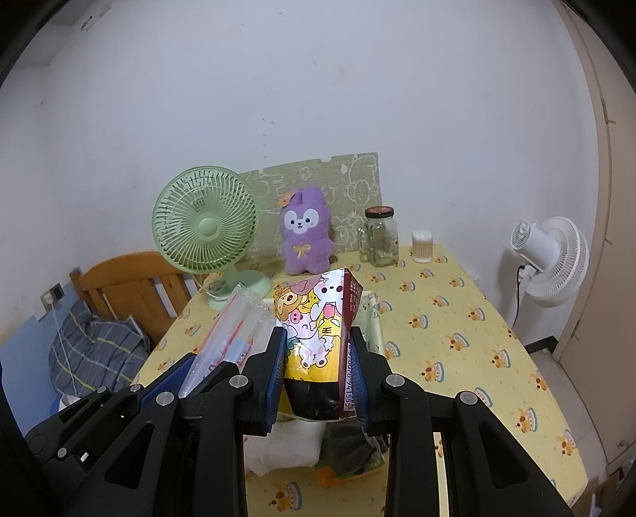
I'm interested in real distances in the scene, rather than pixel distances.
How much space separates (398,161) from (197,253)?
546mm

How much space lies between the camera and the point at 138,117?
53.0cm

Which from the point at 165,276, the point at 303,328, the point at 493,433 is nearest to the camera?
the point at 493,433

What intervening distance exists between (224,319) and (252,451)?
0.173m

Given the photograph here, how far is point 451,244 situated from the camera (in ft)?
2.245

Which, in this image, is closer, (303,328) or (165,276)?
(303,328)

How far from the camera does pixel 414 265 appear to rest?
583 mm

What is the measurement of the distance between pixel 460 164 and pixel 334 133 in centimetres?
37.6

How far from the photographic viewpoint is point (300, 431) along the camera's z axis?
0.211 m

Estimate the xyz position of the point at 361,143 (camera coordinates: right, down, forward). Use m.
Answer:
(0.120, -0.342, 0.578)

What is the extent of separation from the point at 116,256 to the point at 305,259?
81.3 centimetres

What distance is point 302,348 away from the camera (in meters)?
0.109

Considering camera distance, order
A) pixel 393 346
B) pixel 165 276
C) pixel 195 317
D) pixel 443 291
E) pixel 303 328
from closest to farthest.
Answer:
pixel 303 328 → pixel 393 346 → pixel 443 291 → pixel 195 317 → pixel 165 276

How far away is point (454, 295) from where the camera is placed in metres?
0.447

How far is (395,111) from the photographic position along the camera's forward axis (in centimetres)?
52.6

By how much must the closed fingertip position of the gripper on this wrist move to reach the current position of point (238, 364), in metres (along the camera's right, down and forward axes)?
(-0.046, 0.016, 0.001)

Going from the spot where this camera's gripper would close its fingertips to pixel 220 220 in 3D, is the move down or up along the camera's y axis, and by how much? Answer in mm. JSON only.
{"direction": "up", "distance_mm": 131}

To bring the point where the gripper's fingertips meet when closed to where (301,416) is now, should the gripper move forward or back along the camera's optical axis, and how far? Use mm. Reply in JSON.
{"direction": "back", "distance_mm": 27}

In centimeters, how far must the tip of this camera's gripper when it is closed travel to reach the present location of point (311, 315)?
2.2

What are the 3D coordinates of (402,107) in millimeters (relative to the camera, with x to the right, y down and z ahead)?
(232, -441, 517)

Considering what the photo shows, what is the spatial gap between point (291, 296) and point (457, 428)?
0.098 metres

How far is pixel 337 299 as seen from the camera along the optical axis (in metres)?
0.112

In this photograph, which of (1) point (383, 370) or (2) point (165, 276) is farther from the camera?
(2) point (165, 276)

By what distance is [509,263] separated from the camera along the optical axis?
2.267 feet

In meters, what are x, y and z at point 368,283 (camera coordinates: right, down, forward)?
(0.118, 0.025, 0.549)

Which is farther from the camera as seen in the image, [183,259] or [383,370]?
[183,259]

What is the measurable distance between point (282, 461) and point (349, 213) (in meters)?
0.612
